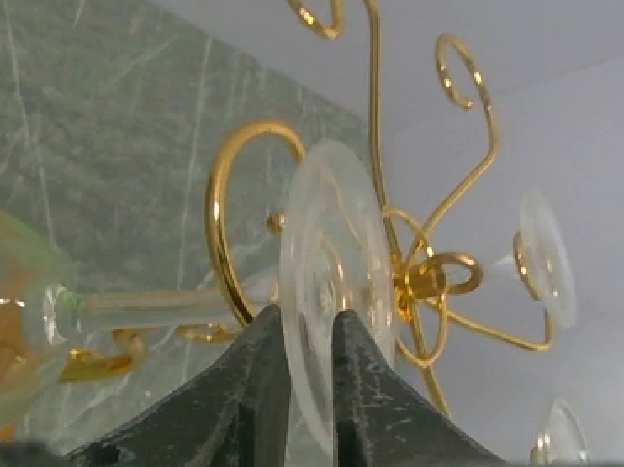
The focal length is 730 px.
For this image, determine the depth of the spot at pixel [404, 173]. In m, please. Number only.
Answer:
1.033
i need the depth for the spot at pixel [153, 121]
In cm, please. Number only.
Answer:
64.5
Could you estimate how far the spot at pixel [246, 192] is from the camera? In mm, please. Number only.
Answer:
736
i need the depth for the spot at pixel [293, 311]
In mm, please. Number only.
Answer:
137
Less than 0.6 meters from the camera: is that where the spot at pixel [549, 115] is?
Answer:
no
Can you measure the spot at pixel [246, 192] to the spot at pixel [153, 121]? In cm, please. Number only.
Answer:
13.0
